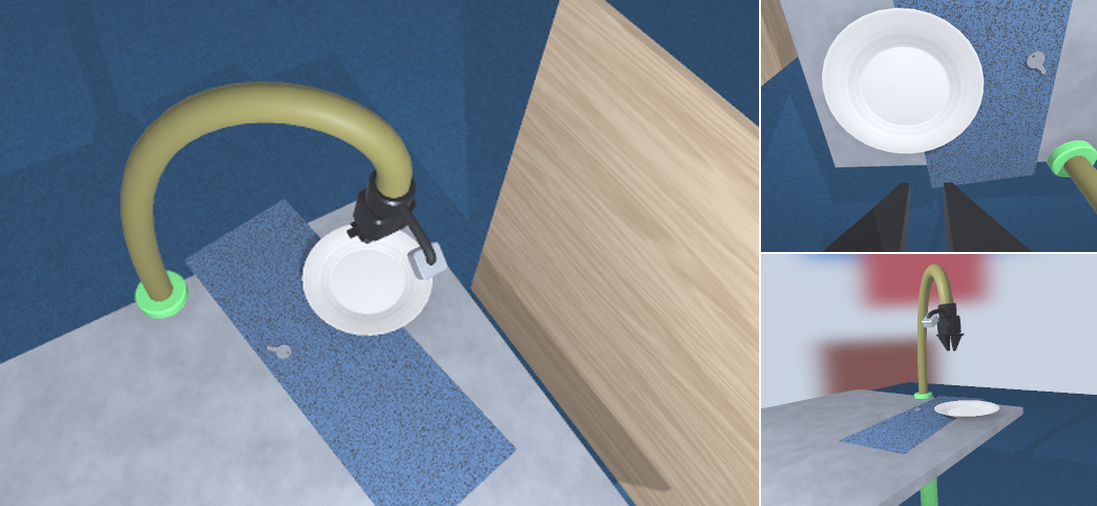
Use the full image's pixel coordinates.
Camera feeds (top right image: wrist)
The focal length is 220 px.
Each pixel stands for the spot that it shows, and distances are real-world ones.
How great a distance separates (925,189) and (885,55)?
153.5 centimetres

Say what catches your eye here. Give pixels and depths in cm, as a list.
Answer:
- key [1036,61]: 33.2 cm
- plate [903,81]: 33.8 cm

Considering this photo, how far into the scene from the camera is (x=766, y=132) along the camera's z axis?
1.323 metres

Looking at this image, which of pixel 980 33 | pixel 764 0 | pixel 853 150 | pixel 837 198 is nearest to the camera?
pixel 980 33

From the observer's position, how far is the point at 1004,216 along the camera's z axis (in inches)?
79.61

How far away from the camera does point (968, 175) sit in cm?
48.5

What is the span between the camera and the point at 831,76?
1.023ft

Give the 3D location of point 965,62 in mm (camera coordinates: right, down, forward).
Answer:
(53, -91, 313)

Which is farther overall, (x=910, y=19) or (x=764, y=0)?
(x=764, y=0)

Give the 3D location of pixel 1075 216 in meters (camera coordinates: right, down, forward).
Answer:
(1.391, 0.856, 2.092)

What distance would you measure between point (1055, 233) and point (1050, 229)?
12.0 centimetres

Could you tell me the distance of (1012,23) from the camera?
0.990 feet

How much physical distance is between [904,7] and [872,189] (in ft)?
5.242

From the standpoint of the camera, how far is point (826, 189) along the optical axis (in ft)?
5.470

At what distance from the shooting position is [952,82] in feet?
1.122

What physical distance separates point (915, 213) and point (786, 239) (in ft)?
4.133

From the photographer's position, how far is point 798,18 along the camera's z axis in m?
0.284

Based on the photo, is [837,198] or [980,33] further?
[837,198]
